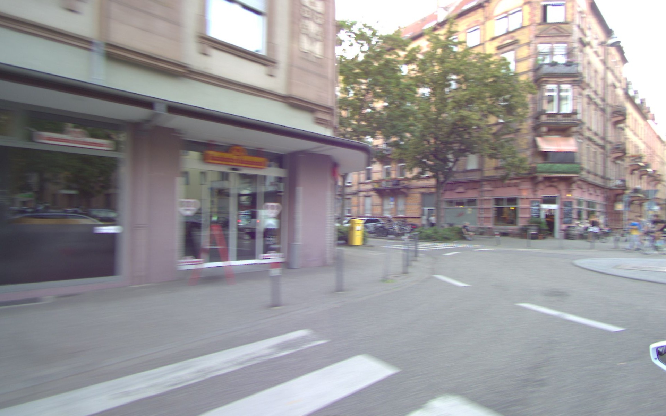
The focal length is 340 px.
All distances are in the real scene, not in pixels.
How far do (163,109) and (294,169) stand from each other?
3.64 metres

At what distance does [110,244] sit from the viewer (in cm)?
614

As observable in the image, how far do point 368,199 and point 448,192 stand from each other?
999cm

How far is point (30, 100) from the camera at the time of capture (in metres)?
5.40

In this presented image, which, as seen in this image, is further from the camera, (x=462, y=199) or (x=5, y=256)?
(x=462, y=199)

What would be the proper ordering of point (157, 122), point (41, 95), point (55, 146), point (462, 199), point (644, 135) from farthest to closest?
point (644, 135) > point (462, 199) > point (157, 122) > point (55, 146) > point (41, 95)

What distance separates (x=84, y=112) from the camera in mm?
5888

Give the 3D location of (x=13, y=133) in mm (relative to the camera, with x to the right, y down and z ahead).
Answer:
(-4963, -1130, 5253)

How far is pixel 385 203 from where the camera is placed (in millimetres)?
36276

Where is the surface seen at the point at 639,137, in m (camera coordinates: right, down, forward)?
(43.08, -9.97, 48.37)

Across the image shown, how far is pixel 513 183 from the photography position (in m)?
26.3

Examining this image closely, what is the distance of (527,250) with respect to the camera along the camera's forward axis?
47.0 feet

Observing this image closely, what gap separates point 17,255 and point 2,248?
0.21 meters

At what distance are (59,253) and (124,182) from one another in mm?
1505

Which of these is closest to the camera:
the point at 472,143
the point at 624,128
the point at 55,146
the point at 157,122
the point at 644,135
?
the point at 55,146

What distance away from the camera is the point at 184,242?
13.1 meters

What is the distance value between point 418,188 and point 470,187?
518 cm

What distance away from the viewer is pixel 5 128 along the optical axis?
17.4 ft

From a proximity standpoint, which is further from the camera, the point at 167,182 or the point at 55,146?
the point at 167,182

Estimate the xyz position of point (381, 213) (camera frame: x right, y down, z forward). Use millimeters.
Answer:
(4831, 249, 36362)

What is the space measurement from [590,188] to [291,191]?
104 ft

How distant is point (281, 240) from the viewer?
30.3ft

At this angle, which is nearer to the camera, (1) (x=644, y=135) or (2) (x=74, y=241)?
(2) (x=74, y=241)
